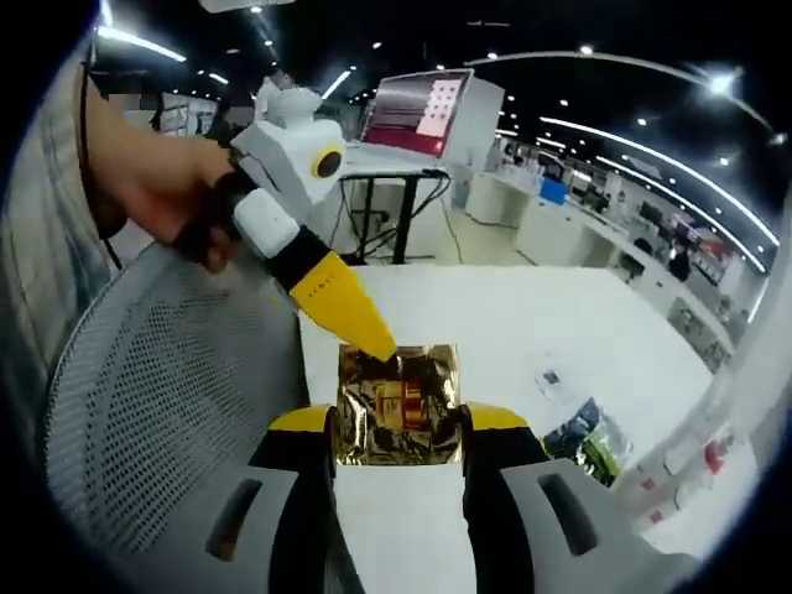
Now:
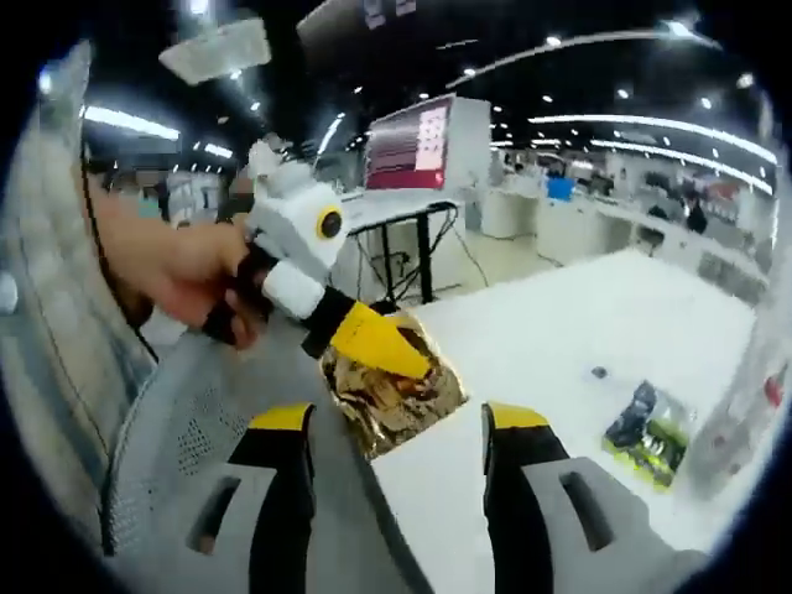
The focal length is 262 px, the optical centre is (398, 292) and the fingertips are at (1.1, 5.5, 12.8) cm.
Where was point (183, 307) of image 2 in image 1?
[155, 220]
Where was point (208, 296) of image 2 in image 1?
[181, 211]
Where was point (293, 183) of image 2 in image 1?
[300, 113]
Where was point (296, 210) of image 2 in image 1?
[296, 143]
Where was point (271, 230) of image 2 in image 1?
[263, 158]
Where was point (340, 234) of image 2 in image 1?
[334, 176]
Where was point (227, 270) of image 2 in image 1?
[204, 183]
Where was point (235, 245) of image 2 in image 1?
[218, 160]
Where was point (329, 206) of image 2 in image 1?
[333, 145]
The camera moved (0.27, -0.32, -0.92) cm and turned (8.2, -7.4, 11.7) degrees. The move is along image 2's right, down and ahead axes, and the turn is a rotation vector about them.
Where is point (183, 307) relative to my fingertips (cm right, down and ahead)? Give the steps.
Match in image 1: (155, 220)
Lens distortion: too large to triangulate
Estimated depth ≈ 15.5 cm
Right of the camera ≈ -17.0 cm
Down from the camera ≈ 1.2 cm
Offset = (right, down, depth) - fingertips = (-17.0, 1.2, 15.5) - (1.1, 5.5, 12.8) = (-18.1, -4.3, 2.7) cm
Is that point where the fingertips would close? no
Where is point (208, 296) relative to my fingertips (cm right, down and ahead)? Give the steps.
Match in image 1: (181, 211)
Lens distortion: too large to triangulate
Estimated depth ≈ 16.6 cm
Right of the camera ≈ -14.9 cm
Down from the camera ≈ 0.3 cm
Offset = (right, down, depth) - fingertips = (-14.9, 0.3, 16.6) - (1.1, 5.5, 12.8) = (-16.0, -5.2, 3.8) cm
Is that point where the fingertips would close? no
